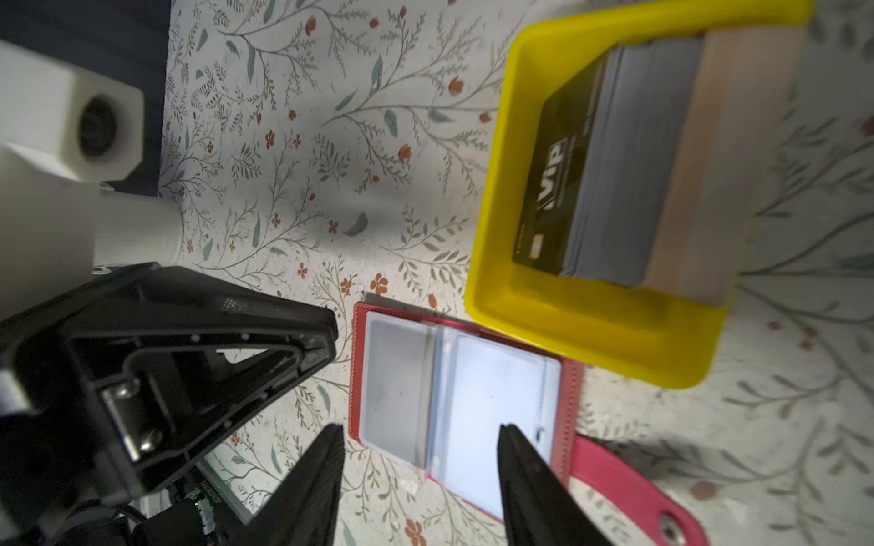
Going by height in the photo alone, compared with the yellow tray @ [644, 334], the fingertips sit lower.
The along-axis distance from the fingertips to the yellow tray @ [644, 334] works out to 5 centimeters.
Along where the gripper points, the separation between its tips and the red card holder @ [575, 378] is 6 centimeters.
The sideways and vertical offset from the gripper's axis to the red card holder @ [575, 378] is 8 centimeters to the right and 3 centimeters down.
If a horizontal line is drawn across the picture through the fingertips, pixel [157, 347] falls above it.
